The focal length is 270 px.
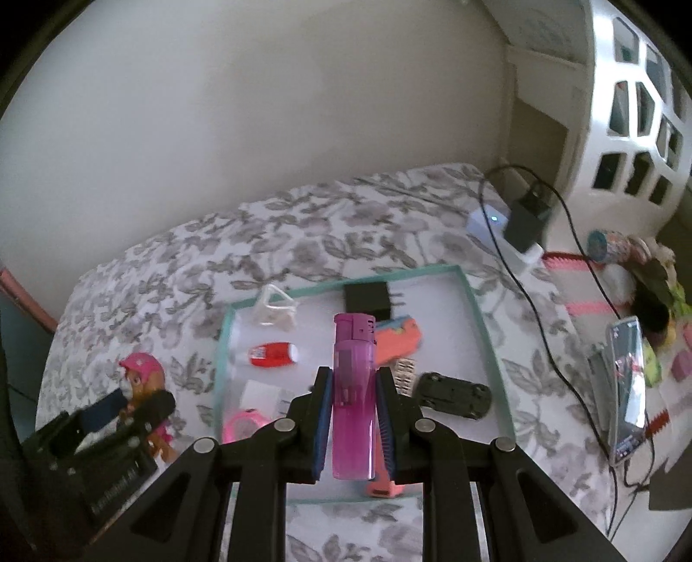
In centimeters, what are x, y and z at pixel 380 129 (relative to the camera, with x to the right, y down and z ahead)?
(5.8, -34.6, 44.1)

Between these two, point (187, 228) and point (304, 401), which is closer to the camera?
point (304, 401)

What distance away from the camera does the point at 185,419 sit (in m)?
0.270

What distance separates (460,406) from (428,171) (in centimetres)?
43.1

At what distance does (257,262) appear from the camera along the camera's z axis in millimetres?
379

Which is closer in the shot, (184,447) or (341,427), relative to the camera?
(341,427)

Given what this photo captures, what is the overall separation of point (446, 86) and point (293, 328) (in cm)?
51.8

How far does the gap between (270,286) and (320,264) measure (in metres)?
0.099

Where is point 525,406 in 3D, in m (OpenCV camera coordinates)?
(0.181, 0.105, 0.218)

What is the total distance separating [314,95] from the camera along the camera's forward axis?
37.7 centimetres

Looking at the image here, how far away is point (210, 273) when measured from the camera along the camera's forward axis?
0.387 m

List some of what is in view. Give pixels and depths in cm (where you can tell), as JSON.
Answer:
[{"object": "tray", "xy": [480, 310]}, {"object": "pink lighter", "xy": [352, 390], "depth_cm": 11.1}, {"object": "black charger", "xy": [367, 298], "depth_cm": 28.9}, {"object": "red bottle", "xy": [272, 355], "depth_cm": 27.7}, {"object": "toy car", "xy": [454, 393], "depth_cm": 21.8}]

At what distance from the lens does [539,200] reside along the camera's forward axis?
23.9cm

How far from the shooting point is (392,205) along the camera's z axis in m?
0.411

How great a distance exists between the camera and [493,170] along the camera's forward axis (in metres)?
0.500

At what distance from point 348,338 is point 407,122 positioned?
1.639 ft

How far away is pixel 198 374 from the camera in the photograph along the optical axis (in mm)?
304
